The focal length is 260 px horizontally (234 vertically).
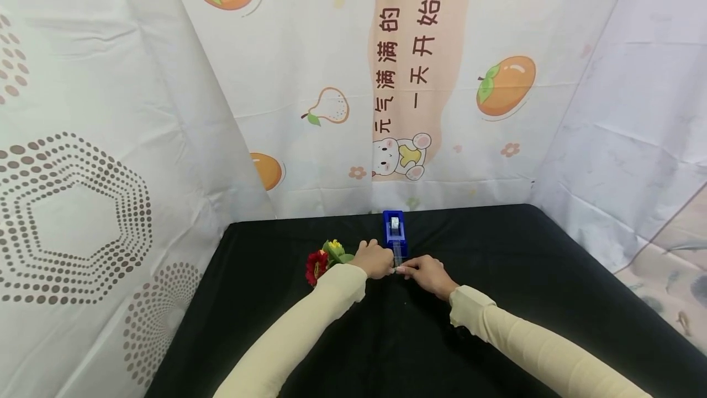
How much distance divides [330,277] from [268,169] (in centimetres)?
39.7

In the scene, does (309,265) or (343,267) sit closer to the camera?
(343,267)

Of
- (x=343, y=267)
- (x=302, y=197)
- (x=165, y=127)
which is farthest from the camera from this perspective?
(x=302, y=197)

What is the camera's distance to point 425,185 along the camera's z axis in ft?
2.609

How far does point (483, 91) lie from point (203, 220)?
79.9 centimetres

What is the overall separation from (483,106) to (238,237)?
2.621ft

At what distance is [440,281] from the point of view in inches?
19.63

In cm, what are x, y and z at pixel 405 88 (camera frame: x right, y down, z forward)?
(13.5, -29.0, 61.3)

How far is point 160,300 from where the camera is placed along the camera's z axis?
0.516 m

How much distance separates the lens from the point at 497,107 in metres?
0.651

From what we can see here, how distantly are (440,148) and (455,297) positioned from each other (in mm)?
427

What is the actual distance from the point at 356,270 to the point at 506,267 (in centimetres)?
42.6

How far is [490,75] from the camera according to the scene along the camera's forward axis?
0.602 meters

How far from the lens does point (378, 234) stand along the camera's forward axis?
81.4cm

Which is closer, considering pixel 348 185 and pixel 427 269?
pixel 427 269

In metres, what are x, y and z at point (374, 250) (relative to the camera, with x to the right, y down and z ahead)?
(0.057, 0.125, 0.556)

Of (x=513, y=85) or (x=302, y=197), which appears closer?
(x=513, y=85)

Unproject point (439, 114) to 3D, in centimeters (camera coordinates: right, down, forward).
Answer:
(22.8, -23.2, 64.2)

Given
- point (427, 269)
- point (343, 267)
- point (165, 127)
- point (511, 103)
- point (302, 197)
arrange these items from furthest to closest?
point (302, 197) > point (511, 103) > point (165, 127) > point (427, 269) > point (343, 267)

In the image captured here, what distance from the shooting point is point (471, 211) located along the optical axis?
88.5 centimetres

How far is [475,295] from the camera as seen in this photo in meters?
0.441

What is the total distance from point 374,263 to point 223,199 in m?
0.547

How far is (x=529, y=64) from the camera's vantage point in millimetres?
593
